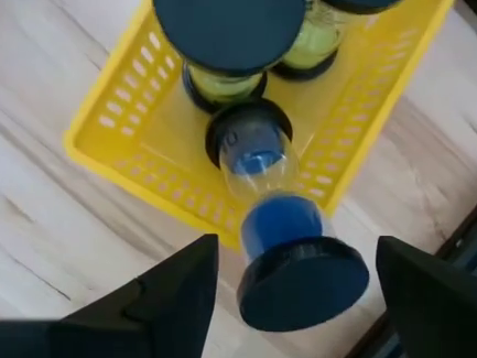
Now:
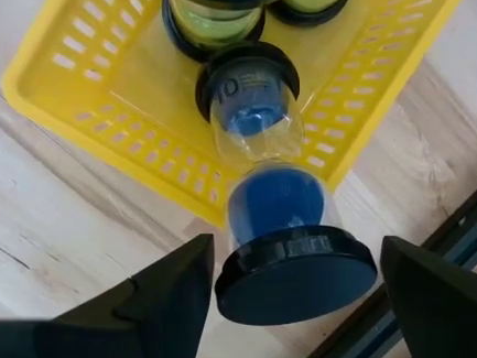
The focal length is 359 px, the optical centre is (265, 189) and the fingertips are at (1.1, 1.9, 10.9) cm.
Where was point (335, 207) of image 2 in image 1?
[332, 227]
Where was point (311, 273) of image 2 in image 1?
[308, 275]
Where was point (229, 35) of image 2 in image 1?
[238, 92]
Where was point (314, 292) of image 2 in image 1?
[313, 293]
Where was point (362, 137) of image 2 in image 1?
[352, 168]
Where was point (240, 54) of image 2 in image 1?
[241, 109]
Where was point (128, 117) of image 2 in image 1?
[155, 162]
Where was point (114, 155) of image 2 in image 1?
[147, 192]
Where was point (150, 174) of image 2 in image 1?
[176, 207]
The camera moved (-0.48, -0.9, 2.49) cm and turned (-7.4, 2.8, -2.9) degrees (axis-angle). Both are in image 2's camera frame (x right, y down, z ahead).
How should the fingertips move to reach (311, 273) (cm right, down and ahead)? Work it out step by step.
Match in image 1: (308, 275)
Lens distortion: small
Corrected for the turn = (308, 275) rotated by (7.4, -2.8, 2.9) degrees = (286, 228)
Disparity in y = 228 - 273 = -45 px
Pixels from centre = 228 - 189 = 39 px
Depth = (focal length * move down - pixels from centre * move ahead) / disparity = (359 * (-0.9) - 39 * 2.49) / (-45) = (-323.1 - 97.11) / (-45) = -420.21 / (-45) = 9.3 cm
Right of the camera = (x - centre x) * depth / focal length = (311 - 265) * 9.3 / 359 = 1.2 cm
Down from the camera = (y - centre y) * depth / focal length = (273 - 189) * 9.3 / 359 = 2.2 cm
Offset = (right, down, depth) - fingertips = (1.2, 2.2, 9.3) - (1.1, 1.9, 10.9) = (0.1, 0.3, -1.6) cm
Is that point where the fingertips would close? yes
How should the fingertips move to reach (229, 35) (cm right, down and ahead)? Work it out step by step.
Match in image 1: (238, 92)
Lens distortion: small
Corrected for the turn = (238, 92) rotated by (7.4, -2.8, 2.9) degrees = (225, 38)
Disparity in x = 225 - 229 = -4 px, too small to triangulate
Depth by eye ~ 14.0 cm
Right of the camera = (x - centre x) * depth / focal length = (229 - 265) * 14.0 / 359 = -1.4 cm
Down from the camera = (y - centre y) * depth / focal length = (35 - 189) * 14.0 / 359 = -6.0 cm
Offset = (right, down, depth) - fingertips = (-1.4, -6.0, 14.0) - (1.1, 1.9, 10.9) = (-2.5, -7.9, 3.1) cm
Is that point where the fingertips would close? no
